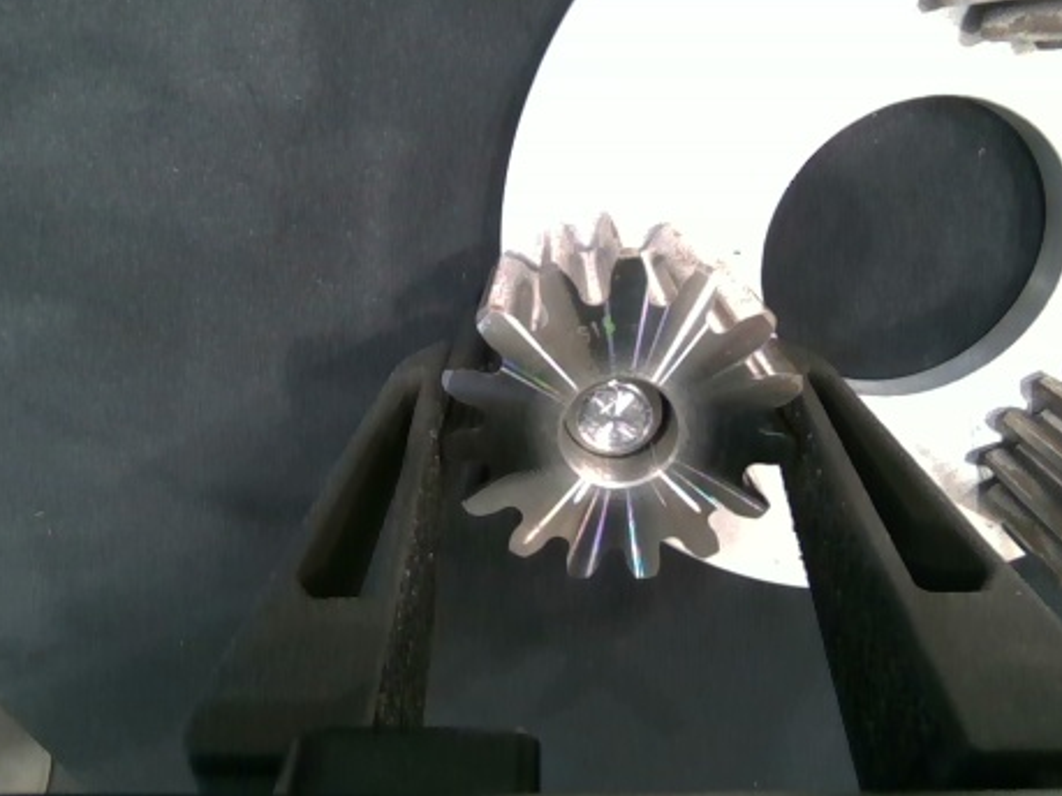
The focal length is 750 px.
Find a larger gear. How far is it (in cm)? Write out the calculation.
Pixel: (637, 387)
Edges: (571, 572), (665, 228)
Apparent size = √((665 − 571)² + (572 − 228)²) = 357 px
Actual size ≈ 5.6 cm
Distance from the camera = focal length × actual size ÷ apparent size = 750 × 5.6 ÷ 357 = 11.8 cm
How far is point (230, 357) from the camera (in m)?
0.141
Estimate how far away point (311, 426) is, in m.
0.147
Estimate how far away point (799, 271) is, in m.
0.129
